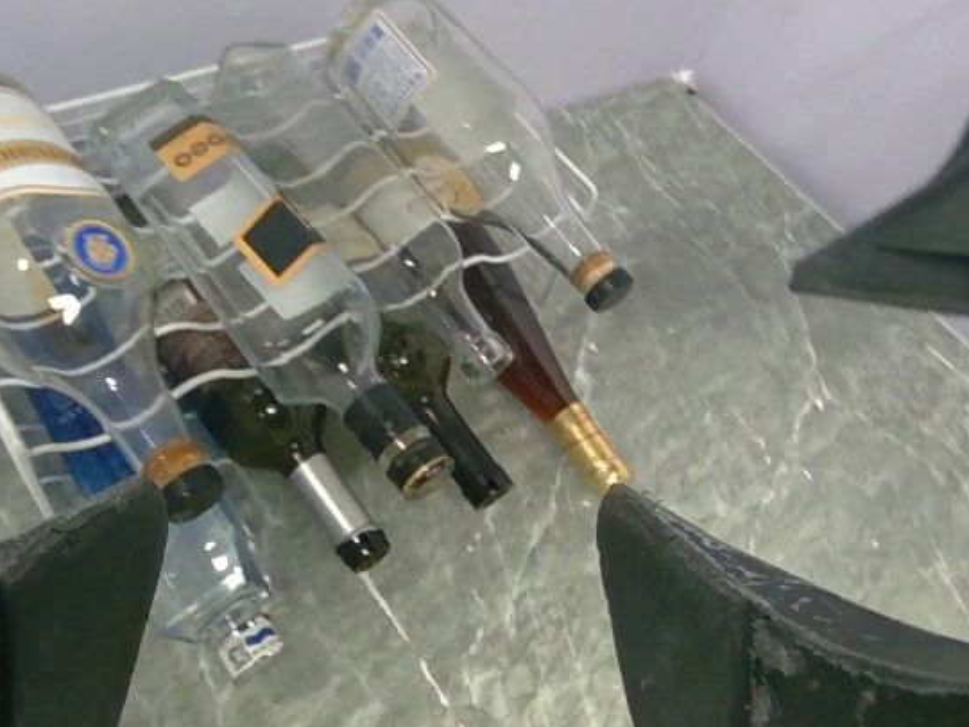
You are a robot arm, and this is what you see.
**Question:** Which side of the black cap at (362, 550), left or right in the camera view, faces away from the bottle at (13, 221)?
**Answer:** right

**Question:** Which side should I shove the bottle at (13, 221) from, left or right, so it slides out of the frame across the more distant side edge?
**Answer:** left

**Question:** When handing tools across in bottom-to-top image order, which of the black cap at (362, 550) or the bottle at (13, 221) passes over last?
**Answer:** the bottle

